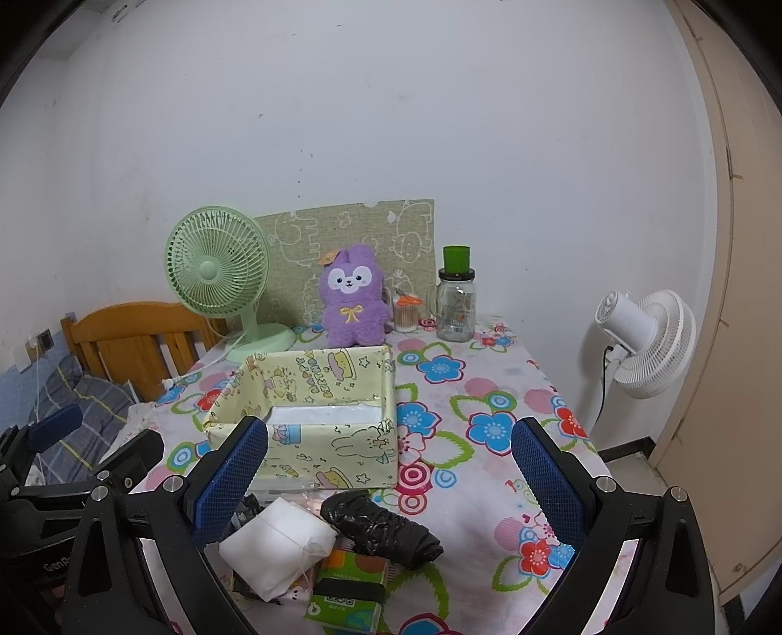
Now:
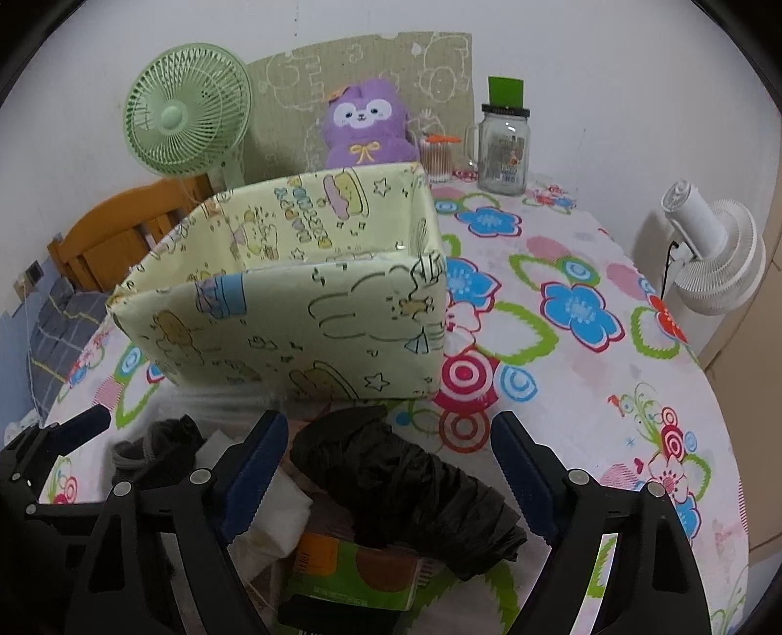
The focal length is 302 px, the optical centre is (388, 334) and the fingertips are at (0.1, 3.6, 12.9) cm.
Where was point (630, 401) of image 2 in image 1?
[521, 482]
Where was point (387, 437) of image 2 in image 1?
[369, 503]
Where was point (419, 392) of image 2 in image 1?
[385, 484]
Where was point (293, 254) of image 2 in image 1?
[306, 400]
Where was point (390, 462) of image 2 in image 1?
[370, 514]
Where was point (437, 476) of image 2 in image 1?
[393, 520]
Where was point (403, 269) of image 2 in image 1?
[374, 428]
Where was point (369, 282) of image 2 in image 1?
[359, 433]
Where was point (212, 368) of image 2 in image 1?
[269, 468]
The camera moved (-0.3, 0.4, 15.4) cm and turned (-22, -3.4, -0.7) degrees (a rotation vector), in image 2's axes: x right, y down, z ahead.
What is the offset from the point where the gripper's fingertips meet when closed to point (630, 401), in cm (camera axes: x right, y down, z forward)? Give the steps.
In image 1: (521, 482)
Lens distortion: too large to triangulate
Depth ≈ 15.3 cm
Right of the camera ≈ 16.5 cm
Down from the camera ≈ 4.6 cm
From the fingertips = (right, down, depth) − fingertips = (16.5, 4.6, 15.3) − (0.1, 3.6, 12.9) = (16.4, 1.0, 2.4) cm
If I closed now, would that point be between the fingertips? no
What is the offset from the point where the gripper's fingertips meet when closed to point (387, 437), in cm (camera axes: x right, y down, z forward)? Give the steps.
In image 1: (369, 503)
Lens distortion: too large to triangulate
Depth ≈ 13.5 cm
Right of the camera ≈ -0.1 cm
Down from the camera ≈ 4.8 cm
From the fingertips = (right, down, depth) − fingertips = (-0.1, 4.8, 13.5) − (0.1, 3.6, 12.9) = (-0.2, 1.2, 0.6) cm
If I closed now, would that point be between the fingertips? maybe
